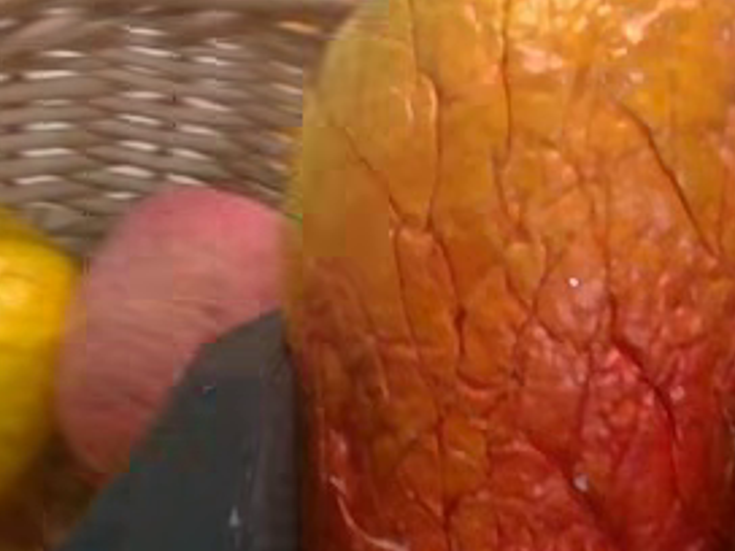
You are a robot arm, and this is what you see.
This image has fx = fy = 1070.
Between point (131, 147) and the mango seen at (536, 336), how far is it? It's about 17.0 centimetres.
Camera-wise, point (452, 506) or point (112, 314), which is closer? The nearer one is point (452, 506).
When you look at this photo, can you tell me which of the two, point (276, 36) or the mango seen at (536, 336), is positioned farther away from the camera that took it? point (276, 36)
So how far is point (282, 82) from point (452, 506)? Looks like 16.1 centimetres.
